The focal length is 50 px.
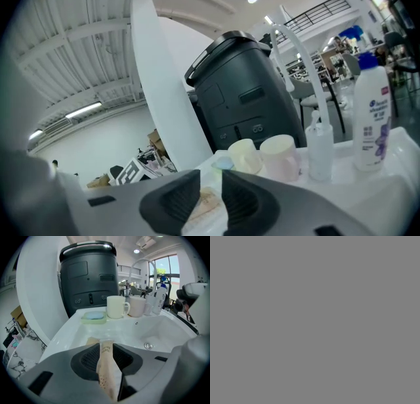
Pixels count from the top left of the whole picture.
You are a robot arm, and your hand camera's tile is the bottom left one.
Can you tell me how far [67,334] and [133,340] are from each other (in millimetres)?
333

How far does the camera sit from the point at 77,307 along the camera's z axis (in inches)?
15.42

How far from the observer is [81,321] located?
8.19 inches

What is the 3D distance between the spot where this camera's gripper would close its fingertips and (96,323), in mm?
127

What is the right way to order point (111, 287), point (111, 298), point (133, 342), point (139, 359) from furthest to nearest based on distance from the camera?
1. point (111, 287)
2. point (133, 342)
3. point (111, 298)
4. point (139, 359)

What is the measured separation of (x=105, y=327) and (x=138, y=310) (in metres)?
0.180

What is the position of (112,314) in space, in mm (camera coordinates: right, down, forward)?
(31, -22, 221)

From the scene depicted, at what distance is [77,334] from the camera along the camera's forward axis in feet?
0.540

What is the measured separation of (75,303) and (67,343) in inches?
14.11

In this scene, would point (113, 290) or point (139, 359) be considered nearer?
point (139, 359)

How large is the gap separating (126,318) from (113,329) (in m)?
0.086

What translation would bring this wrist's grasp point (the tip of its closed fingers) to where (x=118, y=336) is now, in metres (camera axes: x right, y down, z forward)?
(0.056, 0.032, 0.125)

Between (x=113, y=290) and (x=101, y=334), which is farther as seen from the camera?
(x=113, y=290)

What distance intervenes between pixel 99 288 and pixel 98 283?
0.112 ft

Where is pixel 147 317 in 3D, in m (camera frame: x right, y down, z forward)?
(0.243, -0.008, 0.239)

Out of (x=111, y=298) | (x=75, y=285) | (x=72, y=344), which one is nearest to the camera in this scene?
(x=72, y=344)

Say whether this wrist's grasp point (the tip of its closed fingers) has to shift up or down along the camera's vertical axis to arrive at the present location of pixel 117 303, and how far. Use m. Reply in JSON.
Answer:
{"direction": "up", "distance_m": 0.115}

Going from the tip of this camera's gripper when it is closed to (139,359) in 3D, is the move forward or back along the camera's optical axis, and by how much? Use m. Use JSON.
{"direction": "back", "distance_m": 0.066}

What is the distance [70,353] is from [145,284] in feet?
21.646

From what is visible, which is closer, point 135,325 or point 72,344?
point 72,344

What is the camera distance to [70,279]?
27.2 centimetres

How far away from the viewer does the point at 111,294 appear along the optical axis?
40.2 centimetres

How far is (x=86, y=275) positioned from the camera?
0.923 ft

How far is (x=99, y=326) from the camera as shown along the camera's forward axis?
22.8 cm

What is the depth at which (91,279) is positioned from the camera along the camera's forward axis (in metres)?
0.303

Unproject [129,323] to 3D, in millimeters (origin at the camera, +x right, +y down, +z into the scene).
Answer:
(122, 22, 241)

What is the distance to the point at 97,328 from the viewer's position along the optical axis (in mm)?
230
